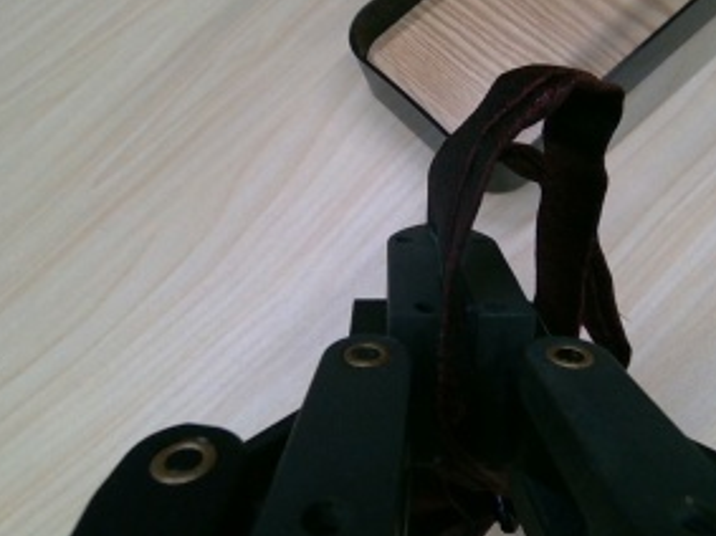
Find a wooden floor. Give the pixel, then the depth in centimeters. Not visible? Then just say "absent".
<249, 155>, 26.4 cm
